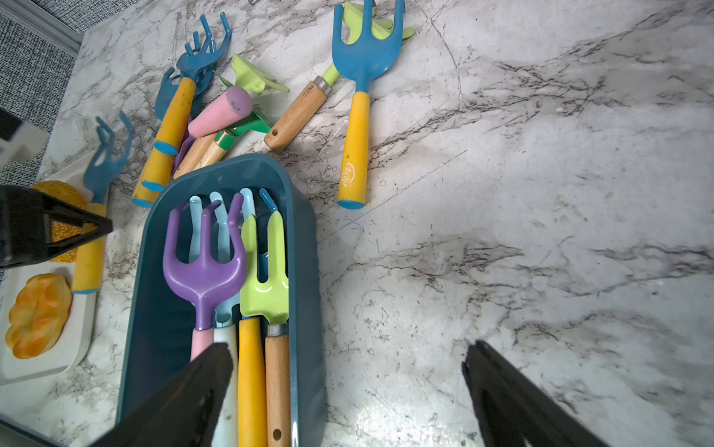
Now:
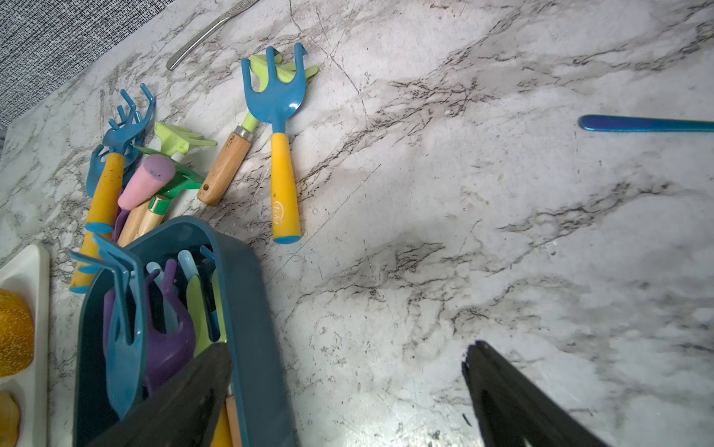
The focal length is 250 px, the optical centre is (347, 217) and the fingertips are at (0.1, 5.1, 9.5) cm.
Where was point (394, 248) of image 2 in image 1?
[464, 242]
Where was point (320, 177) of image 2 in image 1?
[395, 149]
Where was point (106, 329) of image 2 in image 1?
[168, 244]
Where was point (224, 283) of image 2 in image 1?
[292, 231]
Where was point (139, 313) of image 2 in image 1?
[205, 238]
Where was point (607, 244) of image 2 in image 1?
out of view
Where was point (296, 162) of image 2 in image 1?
[372, 128]
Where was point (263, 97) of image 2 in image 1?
[351, 50]
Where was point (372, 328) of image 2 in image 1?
[424, 315]
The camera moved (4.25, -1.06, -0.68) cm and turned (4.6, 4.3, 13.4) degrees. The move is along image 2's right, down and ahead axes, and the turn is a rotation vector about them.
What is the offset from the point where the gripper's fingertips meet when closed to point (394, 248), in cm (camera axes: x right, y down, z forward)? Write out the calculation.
Same point in image 1: (464, 242)
Lens distortion: small
Without the rotation = (464, 242) rotated by (-4.6, -4.3, -13.4) degrees = (448, 236)
Parallax in x = 448 − 394 = 54 px
Pixels from centre = 448 − 347 = 101 px
Depth = (focal length × move right − pixels from centre × move ahead) ÷ parallax = (250 × 4.25 − 101 × (-0.68)) ÷ 54 = (1062.5 − (-68.68)) ÷ 54 = 1131.18 ÷ 54 = 20.9 cm
Right of the camera = (x − centre x) × depth ÷ focal length = (394 − 347) × 20.9 ÷ 250 = 3.9 cm
Down from the camera = (y − centre y) × depth ÷ focal length = (248 − 217) × 20.9 ÷ 250 = 2.6 cm
Offset = (right, down, depth) − fingertips = (3.9, 2.6, 20.9) − (0.1, 5.1, 9.5) = (3.8, -2.5, 11.4) cm
Would closing now pinch that exact spot? no
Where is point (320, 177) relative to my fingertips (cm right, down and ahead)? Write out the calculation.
Same point in image 1: (395, 149)
Lens distortion: small
Without the rotation = (395, 149) rotated by (-4.6, -4.3, -13.4) degrees = (361, 164)
Parallax in x = 361 − 320 = 41 px
Pixels from centre = 361 − 347 = 14 px
Depth = (focal length × move right − pixels from centre × move ahead) ÷ parallax = (250 × 4.25 − 14 × (-0.68)) ÷ 41 = (1062.5 − (-9.52)) ÷ 41 = 1072.02 ÷ 41 = 26.1 cm
Right of the camera ≈ -2.8 cm
Down from the camera ≈ -3.9 cm
Offset = (right, down, depth) − fingertips = (-2.8, -3.9, 26.1) − (0.1, 5.1, 9.5) = (-2.9, -9.0, 16.6) cm
Would closing now pinch that exact spot? no
